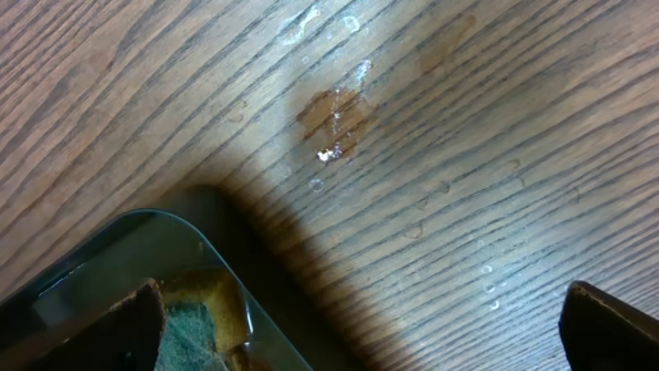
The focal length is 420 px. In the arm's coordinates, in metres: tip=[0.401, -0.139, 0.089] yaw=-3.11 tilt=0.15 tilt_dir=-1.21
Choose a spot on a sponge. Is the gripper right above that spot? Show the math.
Sponge: pixel (185, 331)
Spot straight below the gripper: (371, 166)
Error right in the image ≈ -0.080 m
Error up in the image ≈ -0.068 m
Image right, in the arm's axes = (cos(yaw), sin(yaw)) = (cos(-3.11), sin(-3.11)) = (-1.000, -0.032)
Image up, in the arm's axes = (-sin(yaw), cos(yaw)) = (0.032, -1.000)
Move = error right × image right + error up × image up = -0.080 × (-1.000, -0.032) + (-0.068) × (0.032, -1.000) = (0.078, 0.071) m
Goal = tip + move = (0.401, -0.139) + (0.078, 0.071) = (0.479, -0.068) m
Distance to move = √(0.078² + 0.071²) = 0.105 m
Lined up (within 0.02 m)? 0.105 ≥ 0.02, so no
